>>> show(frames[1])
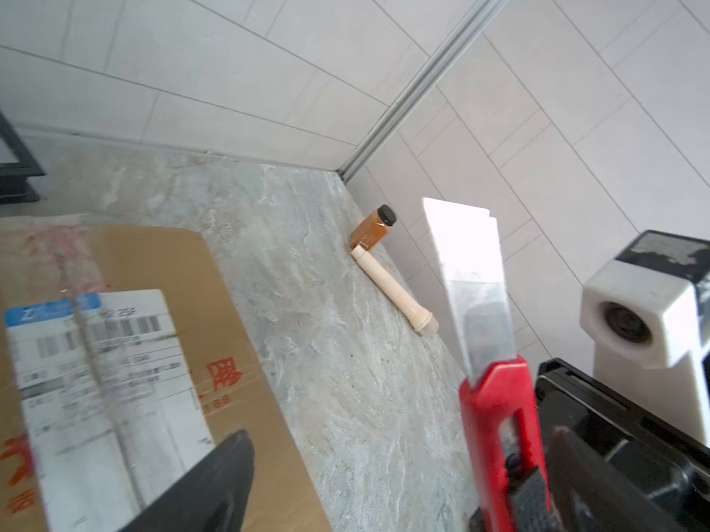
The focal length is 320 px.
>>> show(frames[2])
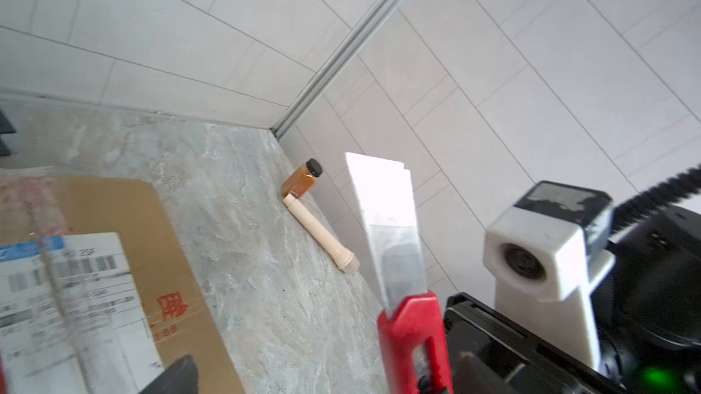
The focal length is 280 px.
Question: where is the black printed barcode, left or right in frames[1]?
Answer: left

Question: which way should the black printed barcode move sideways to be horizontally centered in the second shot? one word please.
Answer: right

